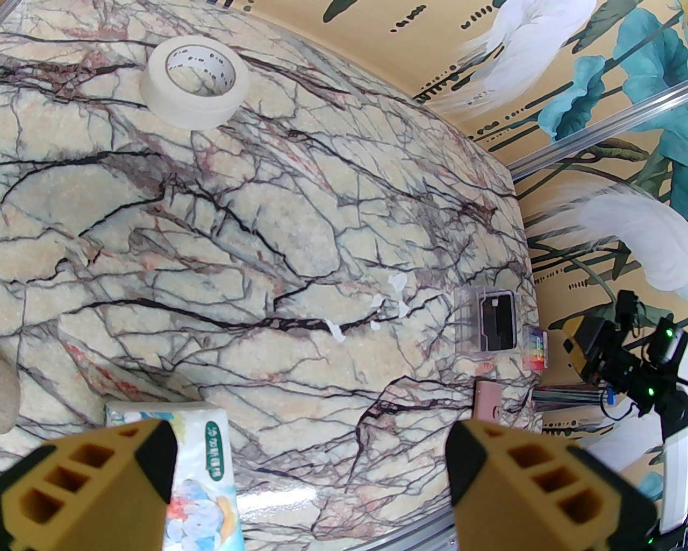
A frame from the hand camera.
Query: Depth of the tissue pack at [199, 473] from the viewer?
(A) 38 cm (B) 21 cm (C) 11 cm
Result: (B) 21 cm
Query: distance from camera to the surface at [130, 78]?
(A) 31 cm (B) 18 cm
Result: (A) 31 cm
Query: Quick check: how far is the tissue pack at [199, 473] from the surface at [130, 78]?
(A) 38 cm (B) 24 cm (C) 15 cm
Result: (A) 38 cm
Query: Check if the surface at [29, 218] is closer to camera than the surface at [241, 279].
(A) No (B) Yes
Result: (B) Yes
